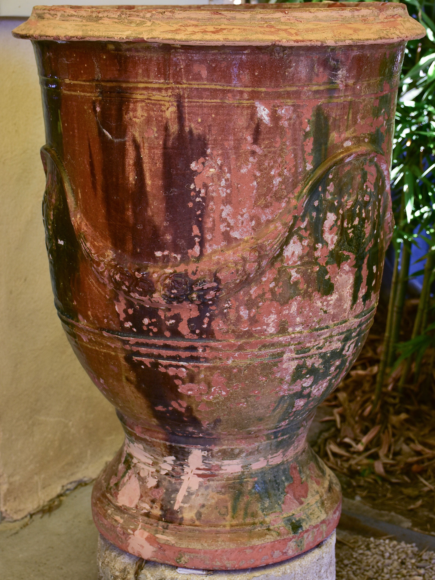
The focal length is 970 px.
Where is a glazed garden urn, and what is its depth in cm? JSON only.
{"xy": [217, 254], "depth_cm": 138.5}
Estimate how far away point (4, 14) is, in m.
1.747
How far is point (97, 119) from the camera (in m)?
1.393
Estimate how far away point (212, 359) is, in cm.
144.0
